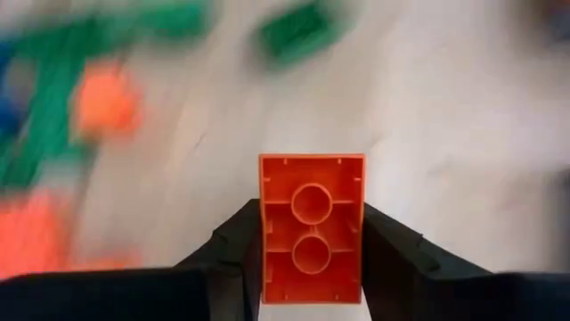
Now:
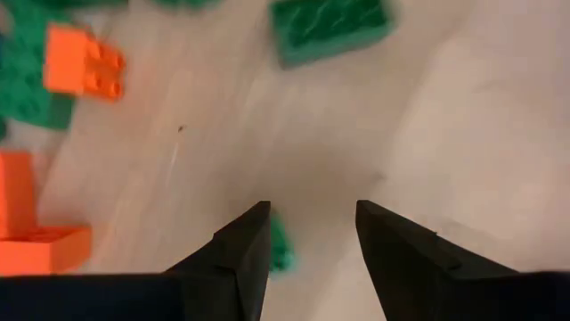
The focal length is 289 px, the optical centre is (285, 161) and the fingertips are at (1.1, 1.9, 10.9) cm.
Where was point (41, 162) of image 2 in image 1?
[73, 202]
